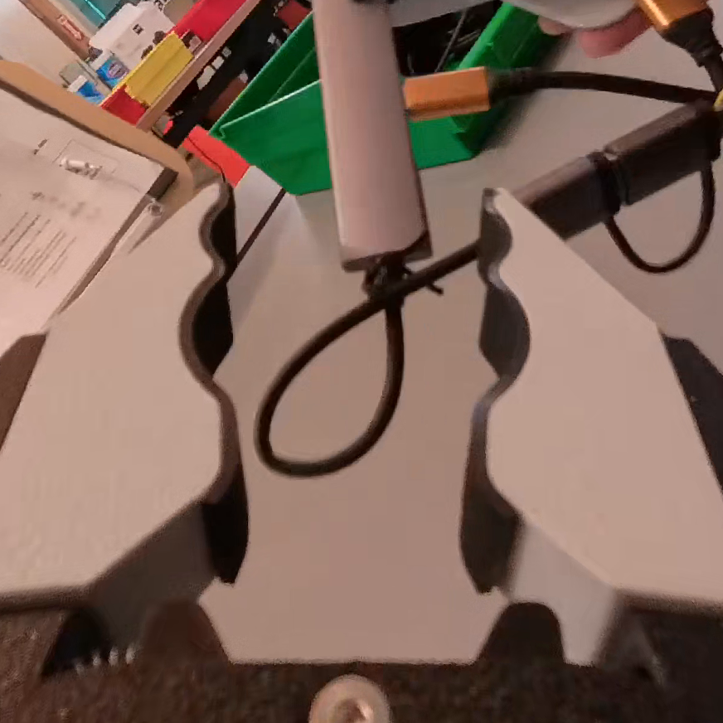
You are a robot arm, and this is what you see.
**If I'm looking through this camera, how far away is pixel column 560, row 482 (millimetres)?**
The depth is 76mm.

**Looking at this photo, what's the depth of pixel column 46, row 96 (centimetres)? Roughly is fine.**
Depth: 56cm.

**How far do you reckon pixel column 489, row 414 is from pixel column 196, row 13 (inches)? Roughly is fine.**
I'd say 97in.

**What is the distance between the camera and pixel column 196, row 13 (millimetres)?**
The camera is 2138mm from pixel column 196, row 13.

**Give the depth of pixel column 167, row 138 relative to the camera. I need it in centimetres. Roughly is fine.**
It's about 205cm away.

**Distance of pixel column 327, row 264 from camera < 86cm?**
Yep.

